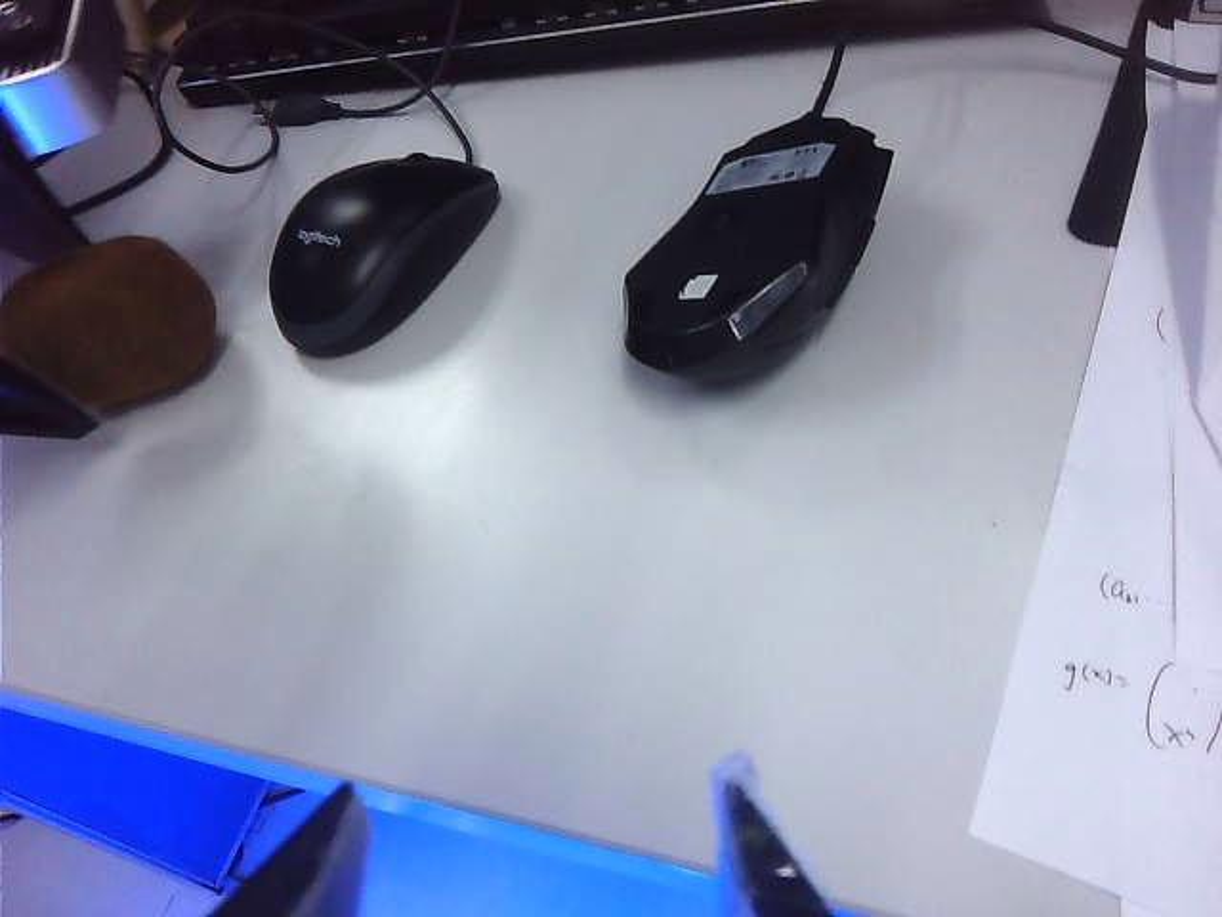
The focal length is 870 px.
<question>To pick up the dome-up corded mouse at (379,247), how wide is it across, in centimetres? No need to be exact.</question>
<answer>6</answer>
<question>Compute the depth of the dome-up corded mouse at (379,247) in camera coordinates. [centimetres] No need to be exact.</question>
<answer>31</answer>
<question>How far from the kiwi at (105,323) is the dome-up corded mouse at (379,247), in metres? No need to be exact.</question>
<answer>0.10</answer>
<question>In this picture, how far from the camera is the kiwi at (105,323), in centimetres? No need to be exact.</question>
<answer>31</answer>
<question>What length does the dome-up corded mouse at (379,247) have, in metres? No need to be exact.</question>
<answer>0.10</answer>
